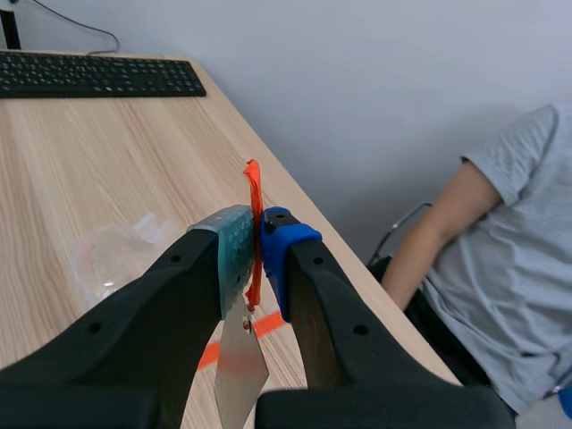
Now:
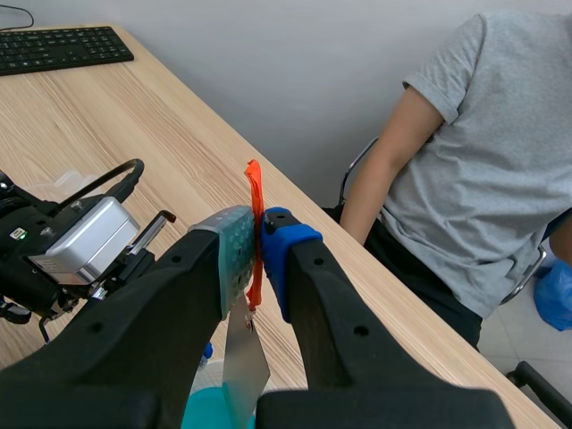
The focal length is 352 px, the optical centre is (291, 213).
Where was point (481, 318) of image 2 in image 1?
[517, 414]
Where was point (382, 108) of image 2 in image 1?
[433, 175]
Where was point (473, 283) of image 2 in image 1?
[514, 376]
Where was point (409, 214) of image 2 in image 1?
[454, 291]
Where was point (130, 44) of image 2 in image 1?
[205, 80]
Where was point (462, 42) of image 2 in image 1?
[531, 130]
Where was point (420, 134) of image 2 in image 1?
[474, 210]
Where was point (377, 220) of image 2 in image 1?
[418, 290]
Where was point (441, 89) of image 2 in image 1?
[504, 171]
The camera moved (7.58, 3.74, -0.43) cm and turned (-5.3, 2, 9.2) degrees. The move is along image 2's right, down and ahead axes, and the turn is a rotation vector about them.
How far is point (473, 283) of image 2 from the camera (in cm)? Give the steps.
Same point in image 1: (514, 376)
Lens distortion: small
Corrected for the turn = (514, 376) rotated by (5.3, -2, -9.2) degrees = (510, 301)
Disparity in x = 510 - 473 = 37 px
Pixels from centre = 510 - 291 = 219 px
Depth = (focal length × move right - pixels from centre × move ahead) / disparity = (352 × 7.58 - 219 × (-0.43)) / 37 = (2668.16 - (-94.17)) / 37 = 2762.33 / 37 = 74.7 cm
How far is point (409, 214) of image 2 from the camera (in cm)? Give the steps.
Same point in image 1: (454, 291)
Lens distortion: small
Corrected for the turn = (454, 291) rotated by (5.3, -2, -9.2) degrees = (445, 231)
Disparity in x = 445 - 409 = 36 px
Pixels from centre = 445 - 291 = 154 px
Depth = (focal length × move right - pixels from centre × move ahead) / disparity = (352 × 7.58 - 154 × (-0.43)) / 36 = (2668.16 - (-66.22)) / 36 = 2734.38 / 36 = 76.0 cm
